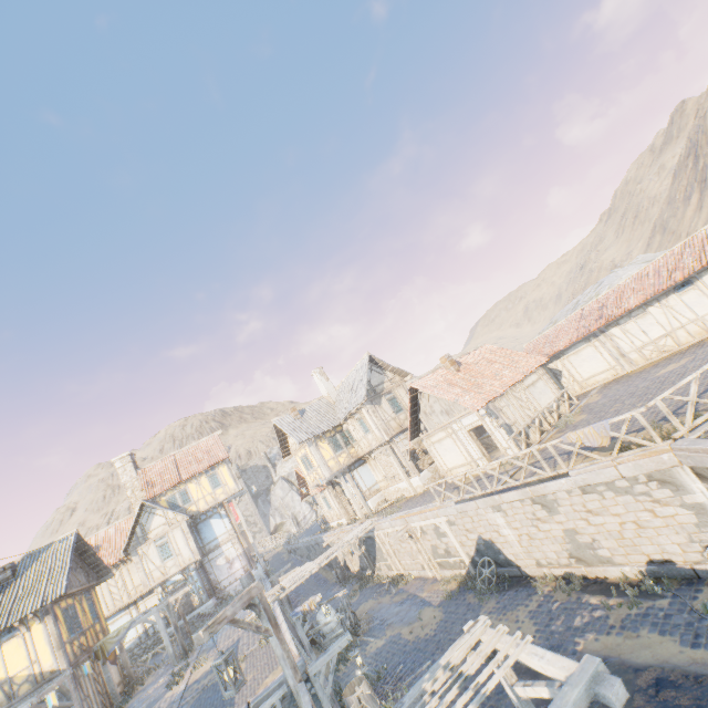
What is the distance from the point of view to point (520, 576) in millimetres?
14180

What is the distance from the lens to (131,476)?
99.1ft

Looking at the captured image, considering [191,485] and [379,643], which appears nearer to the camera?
[379,643]

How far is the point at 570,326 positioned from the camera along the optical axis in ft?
76.4

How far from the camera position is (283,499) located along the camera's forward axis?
6475cm

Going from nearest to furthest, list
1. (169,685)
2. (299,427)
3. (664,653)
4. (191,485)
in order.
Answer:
(664,653) < (169,685) < (299,427) < (191,485)

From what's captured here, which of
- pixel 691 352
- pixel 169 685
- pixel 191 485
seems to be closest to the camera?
pixel 169 685

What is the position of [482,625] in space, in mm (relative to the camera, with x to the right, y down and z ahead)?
(2678, 5643, 7355)

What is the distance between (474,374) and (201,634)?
1741 centimetres

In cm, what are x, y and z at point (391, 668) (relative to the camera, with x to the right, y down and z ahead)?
(142, 1209, 1359)

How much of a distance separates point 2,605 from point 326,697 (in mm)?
16836

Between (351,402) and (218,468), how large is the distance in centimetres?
1393

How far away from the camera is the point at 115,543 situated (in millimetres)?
28078

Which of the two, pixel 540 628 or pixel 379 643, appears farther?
pixel 379 643

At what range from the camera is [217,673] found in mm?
5660

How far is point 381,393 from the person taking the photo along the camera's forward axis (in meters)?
25.5

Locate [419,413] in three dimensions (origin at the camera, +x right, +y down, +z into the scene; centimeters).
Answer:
(393, 353, 2112)

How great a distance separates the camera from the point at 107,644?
18266 millimetres

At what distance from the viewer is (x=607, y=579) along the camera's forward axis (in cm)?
1130

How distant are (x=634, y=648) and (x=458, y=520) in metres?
7.82

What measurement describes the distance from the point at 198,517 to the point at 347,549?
491 inches

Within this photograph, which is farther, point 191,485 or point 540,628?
point 191,485

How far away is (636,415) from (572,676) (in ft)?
22.8
